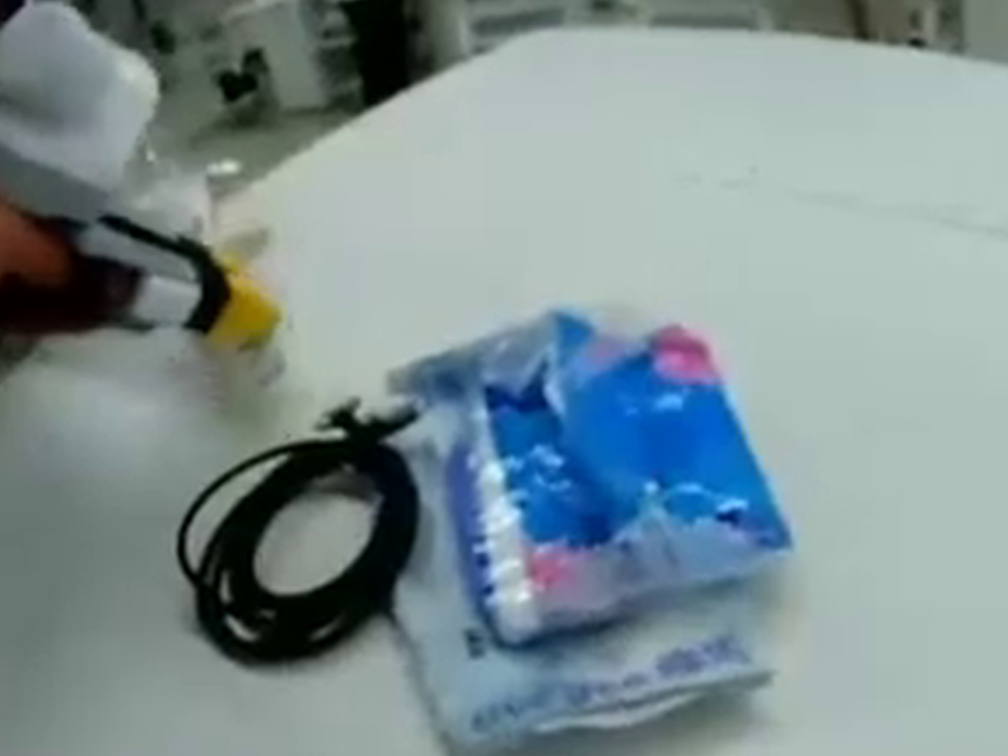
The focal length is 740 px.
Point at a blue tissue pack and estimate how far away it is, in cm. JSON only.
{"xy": [607, 491], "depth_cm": 24.9}
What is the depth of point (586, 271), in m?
0.44
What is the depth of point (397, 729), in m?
0.24
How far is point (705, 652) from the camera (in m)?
0.23
